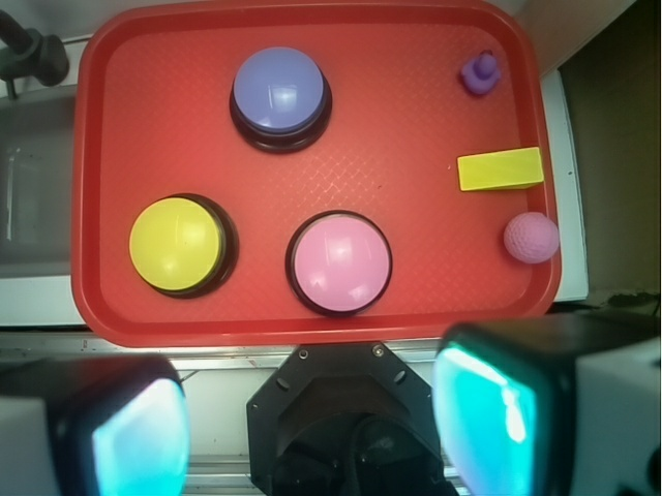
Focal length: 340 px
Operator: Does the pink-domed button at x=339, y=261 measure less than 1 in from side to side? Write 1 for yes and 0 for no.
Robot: 0
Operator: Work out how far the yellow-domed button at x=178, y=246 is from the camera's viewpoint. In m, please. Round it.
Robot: 0.26 m
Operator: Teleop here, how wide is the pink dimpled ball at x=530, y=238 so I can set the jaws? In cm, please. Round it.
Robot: 4 cm
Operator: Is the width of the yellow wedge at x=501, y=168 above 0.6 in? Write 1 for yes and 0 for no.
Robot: 1
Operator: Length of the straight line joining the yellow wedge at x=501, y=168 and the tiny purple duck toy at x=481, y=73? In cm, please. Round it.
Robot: 9 cm
